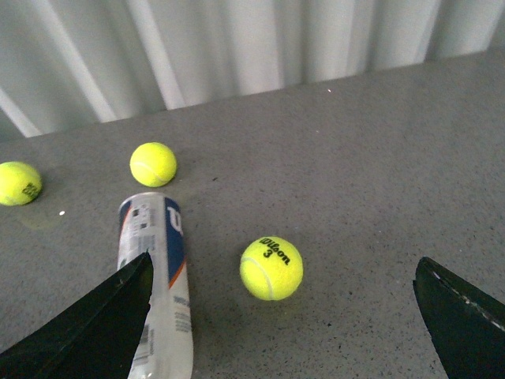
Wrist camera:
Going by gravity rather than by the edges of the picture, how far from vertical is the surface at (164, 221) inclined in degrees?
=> 47
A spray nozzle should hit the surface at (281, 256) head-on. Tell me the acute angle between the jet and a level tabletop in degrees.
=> 72
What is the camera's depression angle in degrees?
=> 46
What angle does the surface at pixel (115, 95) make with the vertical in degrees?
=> 6
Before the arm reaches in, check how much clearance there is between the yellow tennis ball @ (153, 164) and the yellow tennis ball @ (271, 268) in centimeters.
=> 19
